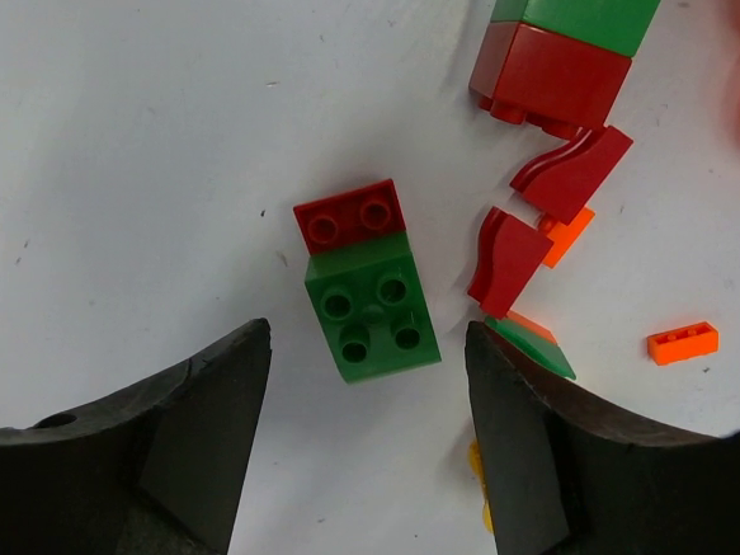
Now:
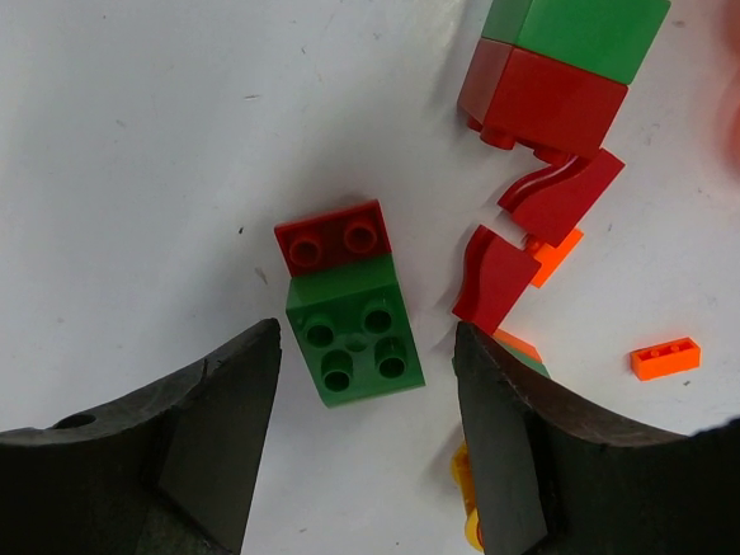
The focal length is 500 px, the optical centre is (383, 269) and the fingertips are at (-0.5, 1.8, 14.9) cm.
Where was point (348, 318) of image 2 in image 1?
[365, 289]
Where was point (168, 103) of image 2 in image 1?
[195, 90]
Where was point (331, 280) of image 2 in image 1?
[348, 254]
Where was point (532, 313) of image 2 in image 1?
[546, 294]
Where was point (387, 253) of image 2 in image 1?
[402, 230]
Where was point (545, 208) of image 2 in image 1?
[555, 186]
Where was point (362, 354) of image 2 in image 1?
[379, 326]
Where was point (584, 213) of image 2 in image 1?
[594, 190]
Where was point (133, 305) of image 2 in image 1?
[160, 287]
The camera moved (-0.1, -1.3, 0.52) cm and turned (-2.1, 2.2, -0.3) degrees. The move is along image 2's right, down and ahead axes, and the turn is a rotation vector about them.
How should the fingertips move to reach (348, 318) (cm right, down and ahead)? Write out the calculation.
In image 1: (365, 289)
Lens distortion: small
Without the rotation = (365, 289) rotated by (2.1, -2.2, 0.3) degrees = (346, 271)
Parallax in y = 271 - 318 = -47 px
Pixels from centre = 271 - 269 = 2 px
Depth = (focal length * move down - pixels from centre * move ahead) / parallax = (500 * (-1.3) - 2 * 0.52) / (-47) = (-650 - 1.04) / (-47) = -651.04 / (-47) = 13.9 cm
Right of the camera = (x - centre x) * depth / focal length = (348 - 383) * 13.9 / 500 = -1.0 cm
Down from the camera = (y - centre y) * depth / focal length = (318 - 269) * 13.9 / 500 = 1.4 cm
Offset = (right, down, depth) - fingertips = (-1.0, 1.4, 13.9) - (-0.5, 1.8, 14.9) = (-0.5, -0.4, -1.0) cm
Is that point where the fingertips would close? maybe
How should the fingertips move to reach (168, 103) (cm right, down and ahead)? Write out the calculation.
In image 1: (195, 90)
Lens distortion: small
Without the rotation = (195, 90) rotated by (2.1, -2.2, 0.3) degrees = (171, 65)
Parallax in y = 65 - 103 = -38 px
Pixels from centre = 65 - 269 = -204 px
Depth = (focal length * move down - pixels from centre * move ahead) / parallax = (500 * (-1.3) - (-204) * 0.52) / (-38) = (-650 - (-106.08)) / (-38) = -543.92 / (-38) = 14.3 cm
Right of the camera = (x - centre x) * depth / focal length = (168 - 383) * 14.3 / 500 = -6.1 cm
Down from the camera = (y - centre y) * depth / focal length = (103 - 269) * 14.3 / 500 = -4.7 cm
Offset = (right, down, depth) - fingertips = (-6.1, -4.7, 14.3) - (-0.5, 1.8, 14.9) = (-5.6, -6.5, -0.6) cm
Is that point where the fingertips would close? no
